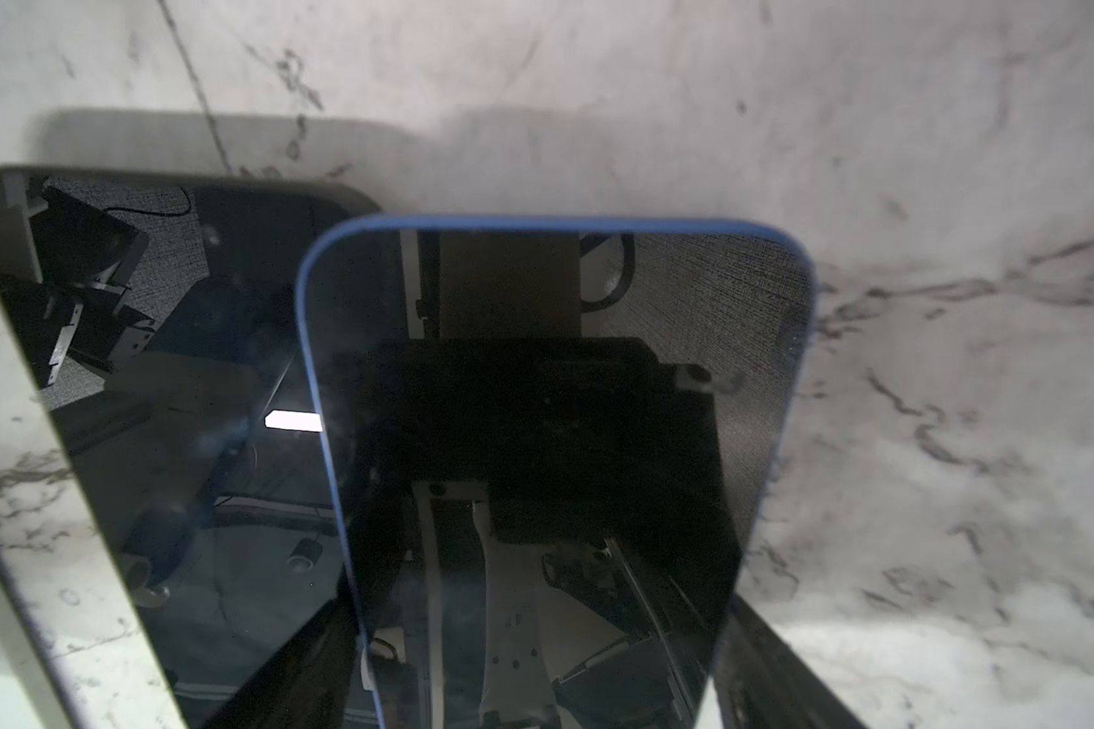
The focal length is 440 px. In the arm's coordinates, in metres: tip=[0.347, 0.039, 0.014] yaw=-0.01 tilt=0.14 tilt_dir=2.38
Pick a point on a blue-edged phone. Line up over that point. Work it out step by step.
Blue-edged phone: pixel (545, 417)
Going straight down, the gripper lands at: (521, 596)
Gap right in the picture ≈ 0.006 m
Gap up in the picture ≈ 0.049 m
Picture right, in the arm's axes = (cos(yaw), sin(yaw)) = (cos(-0.01), sin(-0.01)) = (1.000, -0.010)
Picture up, in the arm's axes = (-sin(yaw), cos(yaw)) = (0.010, 1.000)
Move = gap right · picture right + gap up · picture up = 0.006 · (1.000, -0.010) + 0.049 · (0.010, 1.000) = (0.006, 0.049) m
Target = tip + move = (0.347, 0.039) + (0.006, 0.049) = (0.353, 0.088) m
Distance to move = √(0.006² + 0.049²) = 0.049 m
Lined up before the move (within 0.02 m)? 0.049 ≥ 0.02, so no
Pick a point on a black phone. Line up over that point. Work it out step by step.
Black phone: pixel (154, 404)
Going straight down, the gripper lands at: (521, 596)
Gap right in the picture ≈ -0.065 m
Gap up in the picture ≈ 0.047 m
Picture right, in the arm's axes = (cos(yaw), sin(yaw)) = (cos(-0.01), sin(-0.01)) = (1.000, -0.010)
Picture up, in the arm's axes = (-sin(yaw), cos(yaw)) = (0.010, 1.000)
Move = gap right · picture right + gap up · picture up = -0.065 · (1.000, -0.010) + 0.047 · (0.010, 1.000) = (-0.065, 0.048) m
Target = tip + move = (0.347, 0.039) + (-0.065, 0.048) = (0.282, 0.087) m
Distance to move = √((-0.065)² + 0.048²) = 0.081 m
Lined up before the move (within 0.02 m)? 0.081 ≥ 0.02, so no
